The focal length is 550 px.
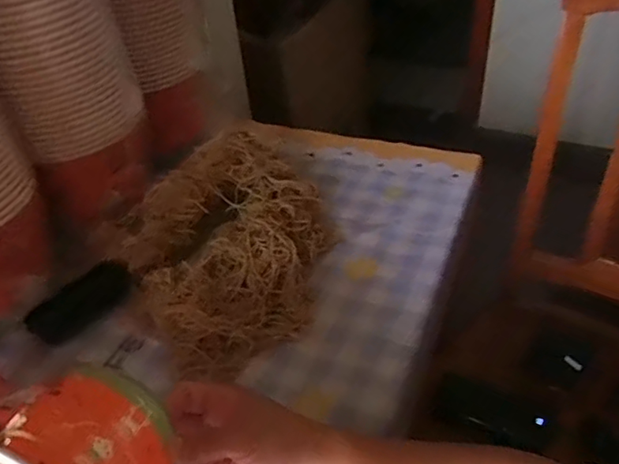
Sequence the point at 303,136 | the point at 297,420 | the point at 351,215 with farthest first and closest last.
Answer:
1. the point at 303,136
2. the point at 351,215
3. the point at 297,420

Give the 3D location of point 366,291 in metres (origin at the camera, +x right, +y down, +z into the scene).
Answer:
(0.066, 0.068, 0.621)

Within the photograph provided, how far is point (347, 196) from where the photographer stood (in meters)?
0.763

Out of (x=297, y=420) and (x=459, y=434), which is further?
(x=459, y=434)

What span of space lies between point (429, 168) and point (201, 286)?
403 mm

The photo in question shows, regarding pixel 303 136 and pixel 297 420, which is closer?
pixel 297 420

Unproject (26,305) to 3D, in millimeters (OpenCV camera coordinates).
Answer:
(-299, 78, 597)

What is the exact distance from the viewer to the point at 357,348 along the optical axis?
1.839ft

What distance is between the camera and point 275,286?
58.9cm

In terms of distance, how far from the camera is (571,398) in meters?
0.822

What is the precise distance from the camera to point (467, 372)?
2.787ft

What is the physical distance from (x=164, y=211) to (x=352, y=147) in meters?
0.339

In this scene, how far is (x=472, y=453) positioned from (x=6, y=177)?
1.595 ft

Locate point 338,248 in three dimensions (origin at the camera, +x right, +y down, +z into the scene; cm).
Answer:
(3.5, 2.1, 66.5)

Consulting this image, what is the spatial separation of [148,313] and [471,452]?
0.365 m

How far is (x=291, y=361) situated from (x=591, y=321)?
0.611m

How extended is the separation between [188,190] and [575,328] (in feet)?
2.224

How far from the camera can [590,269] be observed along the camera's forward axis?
91.5 centimetres

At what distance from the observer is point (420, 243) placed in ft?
2.217

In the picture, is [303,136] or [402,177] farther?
[303,136]

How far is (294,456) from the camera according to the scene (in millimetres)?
401

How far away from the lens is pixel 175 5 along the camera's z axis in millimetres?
716

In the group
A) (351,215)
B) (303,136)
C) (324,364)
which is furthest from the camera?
(303,136)
